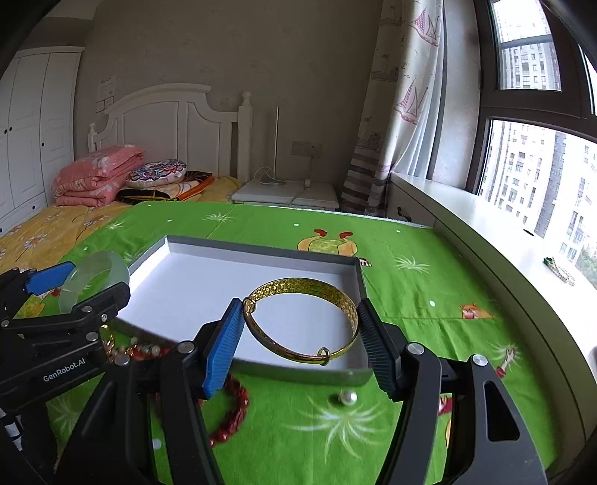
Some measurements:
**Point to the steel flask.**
I can't tell, because I don't see any steel flask.

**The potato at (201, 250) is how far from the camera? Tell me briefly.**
I don't see a potato.

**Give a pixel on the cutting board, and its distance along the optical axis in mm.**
This photo doesn't show any cutting board.

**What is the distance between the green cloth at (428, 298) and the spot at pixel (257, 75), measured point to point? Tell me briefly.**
About 1450 millimeters, straight-line.

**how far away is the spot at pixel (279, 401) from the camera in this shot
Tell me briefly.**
Around 161 millimeters.

